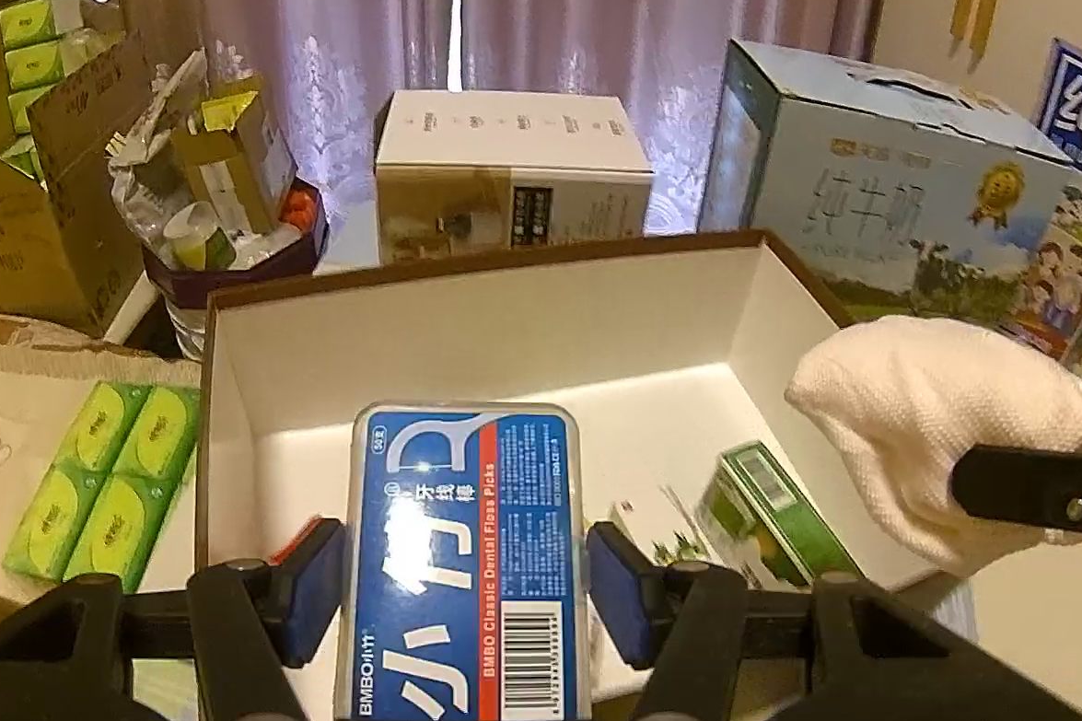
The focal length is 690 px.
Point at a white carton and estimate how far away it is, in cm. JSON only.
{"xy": [516, 180], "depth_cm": 42.6}
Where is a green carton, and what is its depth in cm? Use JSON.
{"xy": [773, 521], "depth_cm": 31.7}
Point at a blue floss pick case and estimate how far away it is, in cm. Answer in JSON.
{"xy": [467, 567], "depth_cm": 14.1}
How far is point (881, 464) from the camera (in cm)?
16.7
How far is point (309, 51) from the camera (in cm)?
138.4
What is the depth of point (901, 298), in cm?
46.1
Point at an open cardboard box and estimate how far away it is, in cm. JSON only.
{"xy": [18, 199], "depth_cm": 81.0}
